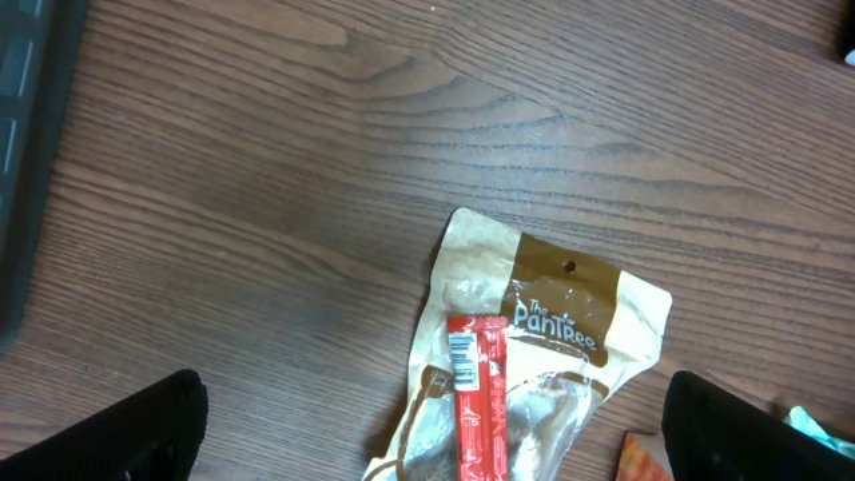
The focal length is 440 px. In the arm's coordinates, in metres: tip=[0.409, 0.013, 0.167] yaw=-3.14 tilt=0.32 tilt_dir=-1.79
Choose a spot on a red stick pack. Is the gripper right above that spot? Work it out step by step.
Red stick pack: at (476, 332)
Going straight down, the gripper lands at: (406, 258)
Error right in the picture ≈ 0.039 m
Error up in the picture ≈ -0.036 m
Picture right, in the arm's axes = (cos(yaw), sin(yaw)) = (cos(-3.14), sin(-3.14)) = (-1.000, -0.002)
Picture up, in the arm's axes = (-sin(yaw), cos(yaw)) = (0.002, -1.000)
Move = error right · picture right + error up · picture up = 0.039 · (-1.000, -0.002) + (-0.036) · (0.002, -1.000) = (-0.039, 0.036) m
Goal = tip + move = (0.409, 0.013) + (-0.039, 0.036) = (0.370, 0.049) m
Distance to move = √((-0.039)² + 0.036²) = 0.053 m
Lined up (within 0.02 m)? 0.053 ≥ 0.02, so no
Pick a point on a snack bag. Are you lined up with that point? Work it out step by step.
Snack bag: at (583, 311)
Going straight down, the gripper lands at: (406, 258)
Error right in the picture ≈ 0.104 m
Error up in the picture ≈ -0.028 m
Picture right, in the arm's axes = (cos(yaw), sin(yaw)) = (cos(-3.14), sin(-3.14)) = (-1.000, -0.002)
Picture up, in the arm's axes = (-sin(yaw), cos(yaw)) = (0.002, -1.000)
Move = error right · picture right + error up · picture up = 0.104 · (-1.000, -0.002) + (-0.028) · (0.002, -1.000) = (-0.104, 0.028) m
Goal = tip + move = (0.409, 0.013) + (-0.104, 0.028) = (0.305, 0.041) m
Distance to move = √((-0.104)² + 0.028²) = 0.108 m
Lined up (within 0.02 m)? 0.108 ≥ 0.02, so no
